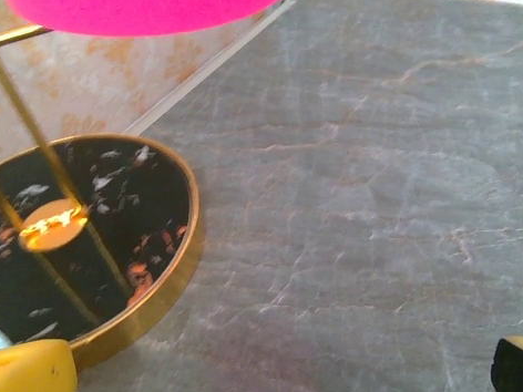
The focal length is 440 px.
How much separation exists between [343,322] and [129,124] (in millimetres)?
281

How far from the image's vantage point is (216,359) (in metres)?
0.193

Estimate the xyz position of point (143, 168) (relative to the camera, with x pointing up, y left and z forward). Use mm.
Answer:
(16, 69, 258)

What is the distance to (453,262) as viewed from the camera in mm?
215

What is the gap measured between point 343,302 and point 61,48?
0.270 m

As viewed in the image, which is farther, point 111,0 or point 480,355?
point 480,355

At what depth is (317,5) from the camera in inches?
17.30

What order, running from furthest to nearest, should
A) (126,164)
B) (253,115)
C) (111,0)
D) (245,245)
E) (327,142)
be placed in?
(253,115)
(327,142)
(126,164)
(245,245)
(111,0)

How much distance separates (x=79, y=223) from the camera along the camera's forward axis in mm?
230

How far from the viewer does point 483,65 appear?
335mm

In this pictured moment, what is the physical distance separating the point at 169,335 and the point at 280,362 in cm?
5.4

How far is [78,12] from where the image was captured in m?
0.103

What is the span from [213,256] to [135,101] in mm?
220

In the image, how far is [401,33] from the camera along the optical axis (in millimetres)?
382

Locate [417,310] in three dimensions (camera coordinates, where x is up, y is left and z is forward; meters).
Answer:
(-0.053, -0.073, 0.199)

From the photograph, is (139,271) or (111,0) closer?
(111,0)

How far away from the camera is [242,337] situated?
7.85 inches
